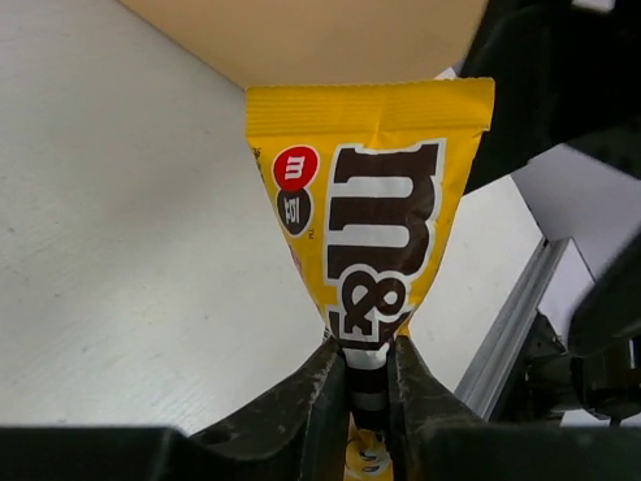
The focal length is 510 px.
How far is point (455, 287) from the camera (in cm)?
52.3
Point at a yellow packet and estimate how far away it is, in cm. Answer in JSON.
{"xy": [364, 165], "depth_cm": 12.0}
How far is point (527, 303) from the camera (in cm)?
62.3
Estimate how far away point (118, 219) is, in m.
0.295
